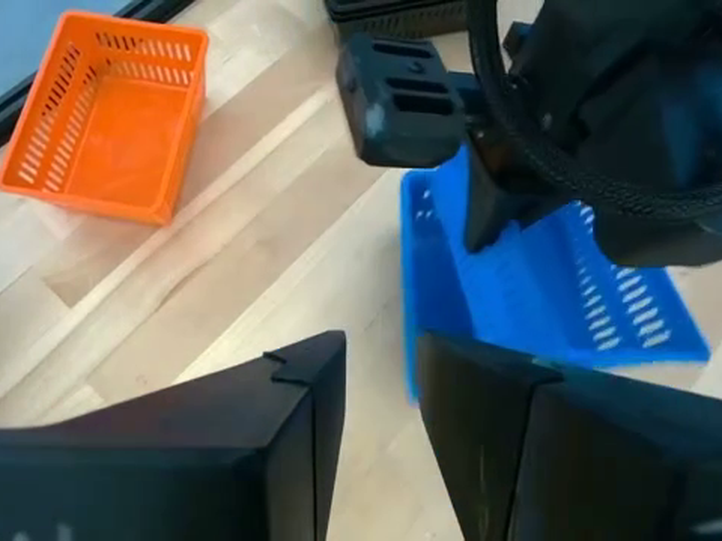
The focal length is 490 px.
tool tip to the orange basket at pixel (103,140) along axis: 0.314 meters.
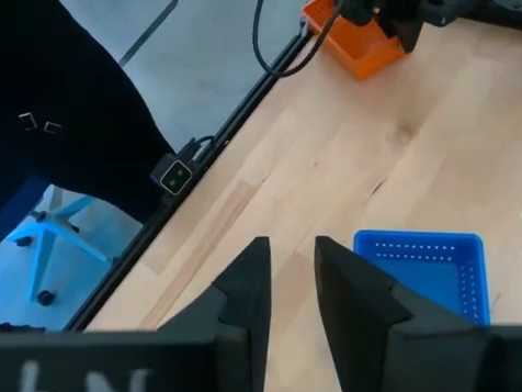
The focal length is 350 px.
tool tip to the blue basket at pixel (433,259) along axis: 0.234 meters.
